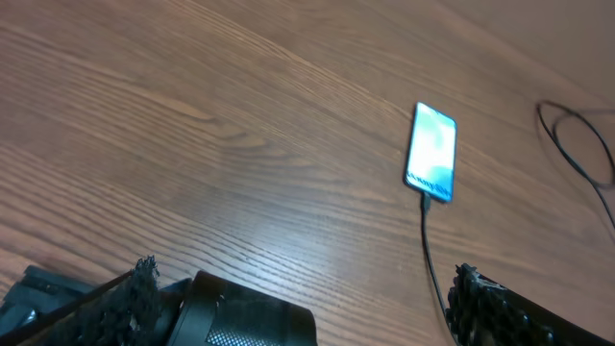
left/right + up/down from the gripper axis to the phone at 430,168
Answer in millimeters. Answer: Shift 172 mm right and 116 mm down.
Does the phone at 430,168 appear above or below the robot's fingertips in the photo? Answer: In the photo, the phone at 430,168 is above the robot's fingertips.
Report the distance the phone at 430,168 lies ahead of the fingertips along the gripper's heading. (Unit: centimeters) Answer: Roughly 32.9 cm ahead of the tips.
